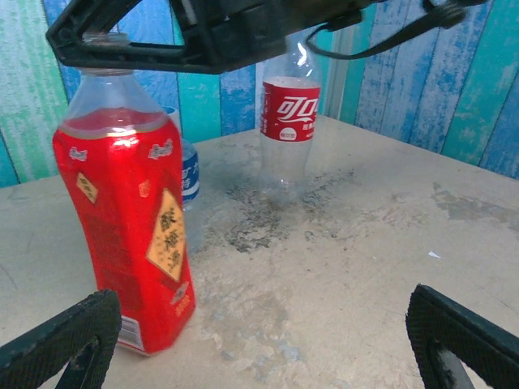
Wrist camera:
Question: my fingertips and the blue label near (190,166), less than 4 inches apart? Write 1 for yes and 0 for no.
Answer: 0

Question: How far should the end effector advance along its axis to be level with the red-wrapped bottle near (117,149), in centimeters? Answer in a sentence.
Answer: The approach-axis offset between the TCP and the red-wrapped bottle near (117,149) is 8.1 centimeters.

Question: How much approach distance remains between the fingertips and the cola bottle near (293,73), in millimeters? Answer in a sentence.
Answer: Measured along the approach axis, the fingertips are short of the cola bottle near (293,73) by 310 millimeters.

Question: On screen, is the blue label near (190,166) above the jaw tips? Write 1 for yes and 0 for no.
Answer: 1.

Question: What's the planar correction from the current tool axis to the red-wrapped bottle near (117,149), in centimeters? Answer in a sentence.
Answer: Aligning the claw with the red-wrapped bottle near (117,149) in gripper coordinates takes 7.3 centimeters left and 2.1 centimeters up.

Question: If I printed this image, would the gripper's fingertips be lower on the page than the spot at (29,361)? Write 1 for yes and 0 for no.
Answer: 0.

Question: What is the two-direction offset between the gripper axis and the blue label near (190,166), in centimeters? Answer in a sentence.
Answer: To center the blue label near (190,166) on the tool axis, the gripper moves 7.0 centimeters left and 4.1 centimeters down.

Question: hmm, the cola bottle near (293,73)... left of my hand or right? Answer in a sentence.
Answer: Aligning the TCP with the cola bottle near (293,73) requires a shift to the right.

